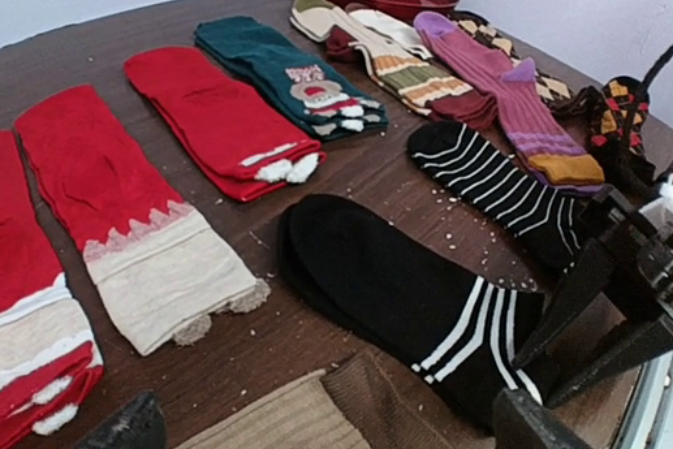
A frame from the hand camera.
To shrink the gap between the teal sock located at (293, 80) and the black sock located at (454, 327), which way in the picture should the teal sock located at (293, 80) be slid, left or right?

right

Using a depth slice that isolates whichever of the black sock located at (454, 327) and the thinly striped sock located at (454, 155) is nearer, would the slice exclude the thinly striped sock located at (454, 155)?

yes

After exchanging the positions of the black sock located at (454, 327) and the thinly striped sock located at (454, 155), would the camera see the thinly striped sock located at (454, 155) as the nearer of the two?

yes

From the camera's view, is it untrue that the black sock located at (454, 327) is not to the left of the teal sock located at (293, 80)?

no

Would a line sliding down from the top of the photo reach the thinly striped sock located at (454, 155) before the black sock located at (454, 327)?

yes

